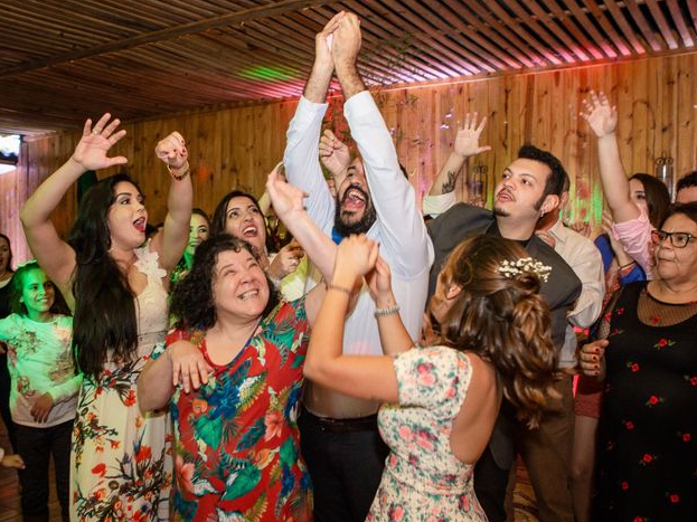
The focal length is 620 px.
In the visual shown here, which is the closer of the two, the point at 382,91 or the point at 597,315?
the point at 597,315

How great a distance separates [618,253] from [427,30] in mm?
2530

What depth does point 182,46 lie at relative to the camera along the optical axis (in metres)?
5.22

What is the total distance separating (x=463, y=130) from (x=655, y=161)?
120 inches

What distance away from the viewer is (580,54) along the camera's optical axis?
5.28 metres

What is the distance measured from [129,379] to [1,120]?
743cm

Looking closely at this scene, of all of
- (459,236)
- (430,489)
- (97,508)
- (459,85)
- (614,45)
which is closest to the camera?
(430,489)

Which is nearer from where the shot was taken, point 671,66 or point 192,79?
point 671,66

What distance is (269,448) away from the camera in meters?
1.83

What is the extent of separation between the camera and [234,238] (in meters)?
2.05

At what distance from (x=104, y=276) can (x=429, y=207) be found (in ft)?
5.22

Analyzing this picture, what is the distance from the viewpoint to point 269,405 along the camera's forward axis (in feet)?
6.00

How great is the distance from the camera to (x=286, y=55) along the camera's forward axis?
555 cm

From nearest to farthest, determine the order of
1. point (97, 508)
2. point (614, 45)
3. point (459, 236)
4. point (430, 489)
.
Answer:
point (430, 489)
point (97, 508)
point (459, 236)
point (614, 45)

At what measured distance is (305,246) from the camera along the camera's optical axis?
5.67 feet

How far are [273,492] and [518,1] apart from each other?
373cm

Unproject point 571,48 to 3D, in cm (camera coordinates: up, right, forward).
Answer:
(175, 183, 511)

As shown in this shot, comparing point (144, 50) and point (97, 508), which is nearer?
point (97, 508)

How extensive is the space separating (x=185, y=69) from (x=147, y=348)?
4213mm

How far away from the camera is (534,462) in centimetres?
266

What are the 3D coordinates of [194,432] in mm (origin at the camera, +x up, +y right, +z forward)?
(-506, -457, 1834)

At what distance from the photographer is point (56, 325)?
320cm

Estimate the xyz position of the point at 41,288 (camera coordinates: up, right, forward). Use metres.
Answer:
(-0.14, -1.56, 3.16)
